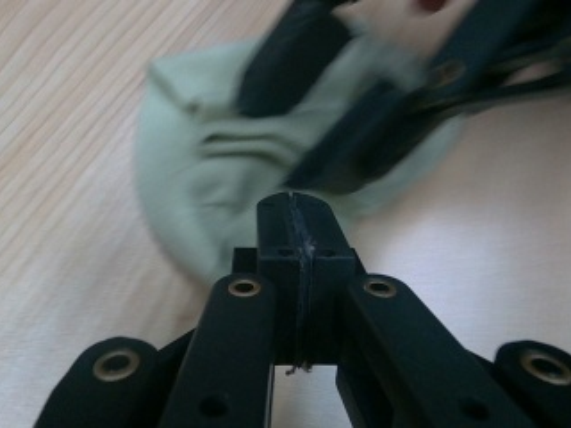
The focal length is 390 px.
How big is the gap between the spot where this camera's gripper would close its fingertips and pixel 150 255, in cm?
4.2

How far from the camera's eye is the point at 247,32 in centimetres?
16.8

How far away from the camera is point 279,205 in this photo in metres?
0.097

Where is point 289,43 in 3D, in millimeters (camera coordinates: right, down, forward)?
(1, -50, 114)

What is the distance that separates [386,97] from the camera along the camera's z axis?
0.306ft

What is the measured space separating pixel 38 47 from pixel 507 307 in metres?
0.197

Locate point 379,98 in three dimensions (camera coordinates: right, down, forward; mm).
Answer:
(22, -27, 93)

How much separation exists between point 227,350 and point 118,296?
0.067m

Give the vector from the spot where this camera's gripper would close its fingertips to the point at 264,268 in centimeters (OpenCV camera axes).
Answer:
(-0.4, 0.3, -3.9)

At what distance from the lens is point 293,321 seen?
0.076 metres

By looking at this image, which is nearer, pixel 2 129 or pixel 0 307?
pixel 0 307

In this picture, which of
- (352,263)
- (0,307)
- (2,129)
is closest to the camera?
(352,263)

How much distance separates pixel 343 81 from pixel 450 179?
5.2cm

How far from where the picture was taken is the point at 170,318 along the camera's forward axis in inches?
4.26

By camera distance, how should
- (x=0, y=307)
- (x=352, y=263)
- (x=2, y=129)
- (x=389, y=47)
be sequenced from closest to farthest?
(x=352, y=263)
(x=0, y=307)
(x=2, y=129)
(x=389, y=47)

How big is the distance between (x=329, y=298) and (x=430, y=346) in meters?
0.022

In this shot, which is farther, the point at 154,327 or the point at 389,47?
the point at 389,47

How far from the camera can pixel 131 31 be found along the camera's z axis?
0.528 feet

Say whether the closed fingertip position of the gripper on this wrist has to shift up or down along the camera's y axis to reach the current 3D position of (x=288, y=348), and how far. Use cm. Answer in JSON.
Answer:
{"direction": "down", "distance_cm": 1.9}

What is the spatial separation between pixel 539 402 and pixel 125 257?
103mm

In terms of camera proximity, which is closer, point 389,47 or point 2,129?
point 2,129

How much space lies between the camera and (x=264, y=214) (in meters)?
0.092

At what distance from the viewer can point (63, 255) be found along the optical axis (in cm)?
11.3

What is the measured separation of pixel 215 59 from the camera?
155 millimetres

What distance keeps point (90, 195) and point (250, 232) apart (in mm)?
58

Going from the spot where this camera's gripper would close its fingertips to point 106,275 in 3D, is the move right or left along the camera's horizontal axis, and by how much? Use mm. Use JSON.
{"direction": "left", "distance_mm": 54}

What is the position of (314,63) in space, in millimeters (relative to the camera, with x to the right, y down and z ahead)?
(9, -48, 124)
